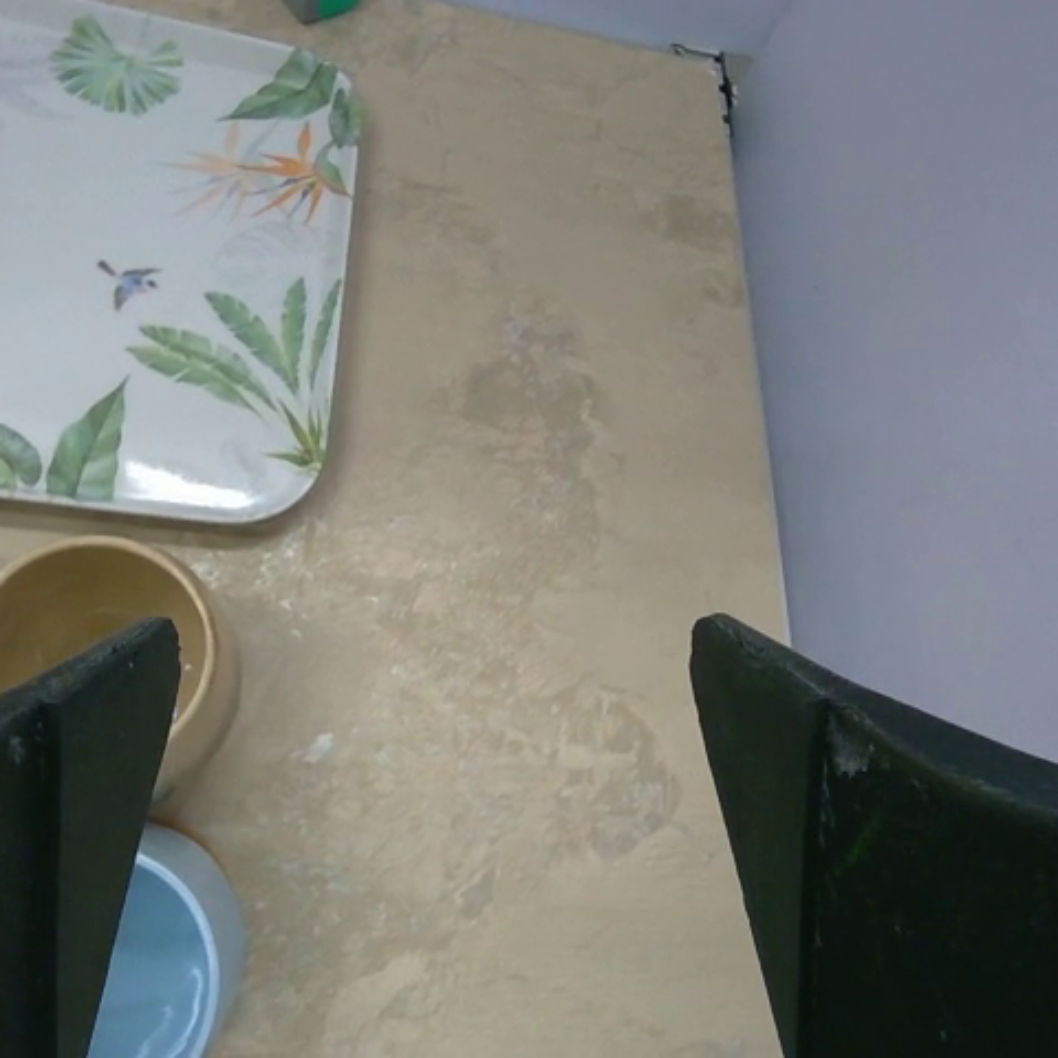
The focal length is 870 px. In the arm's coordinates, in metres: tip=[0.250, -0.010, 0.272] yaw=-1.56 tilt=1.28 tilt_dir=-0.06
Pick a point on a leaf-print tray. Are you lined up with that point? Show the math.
Leaf-print tray: pixel (36, 254)
Where the gripper would land if lowered straight down: (322, 787)
Gap right in the image ≈ -0.159 m
Gap up in the image ≈ 0.261 m
Image right, in the arm's axes = (cos(yaw), sin(yaw)) = (cos(-1.56), sin(-1.56)) = (0.011, -1.000)
Image up, in the arm's axes = (-sin(yaw), cos(yaw)) = (1.000, 0.011)
Move = gap right × image right + gap up × image up = -0.159 × (0.011, -1.000) + 0.261 × (1.000, 0.011) = (0.259, 0.162) m
Target = tip + move = (0.250, -0.010) + (0.259, 0.162) = (0.509, 0.152) m
Distance to move = √(0.259² + 0.162²) = 0.305 m
Lined up (within 0.02 m)? 0.305 ≥ 0.02, so no
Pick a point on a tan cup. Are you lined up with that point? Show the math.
Tan cup: pixel (80, 589)
Where the gripper would land if lowered straight down: (322, 787)
Gap right in the image ≈ -0.099 m
Gap up in the image ≈ 0.064 m
Image right, in the arm's axes = (cos(yaw), sin(yaw)) = (cos(-1.56), sin(-1.56)) = (0.011, -1.000)
Image up, in the arm's axes = (-sin(yaw), cos(yaw)) = (1.000, 0.011)
Move = gap right × image right + gap up × image up = -0.099 × (0.011, -1.000) + 0.064 × (1.000, 0.011) = (0.063, 0.100) m
Target = tip + move = (0.250, -0.010) + (0.063, 0.100) = (0.313, 0.090) m
Distance to move = √(0.063² + 0.100²) = 0.118 m
Lined up (within 0.02 m)? 0.118 ≥ 0.02, so no
